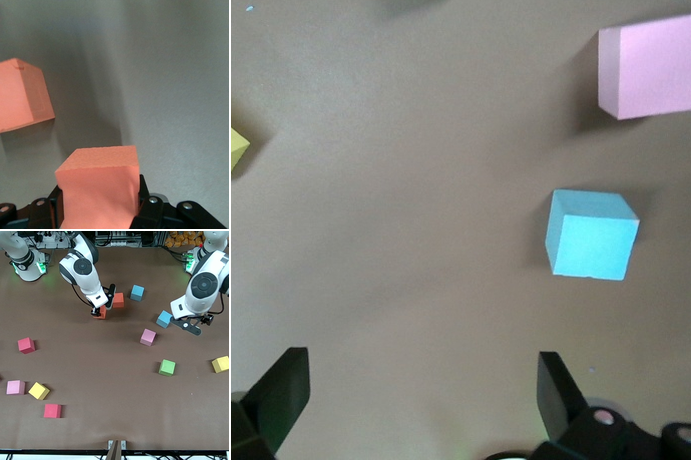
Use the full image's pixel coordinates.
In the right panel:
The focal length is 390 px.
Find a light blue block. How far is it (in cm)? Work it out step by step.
Location: (590, 236)
Edge pixels: (547, 230), (634, 239)
Span in the image = √((634 − 547)² + (239 − 230)²) = 87 px
True span ≈ 7.6 cm
Distance from the camera = focal length × true span / span in the image = 390 × 7.6 / 87 = 34.1 cm
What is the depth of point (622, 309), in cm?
42.1
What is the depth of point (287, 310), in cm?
46.9
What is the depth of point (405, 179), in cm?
37.9
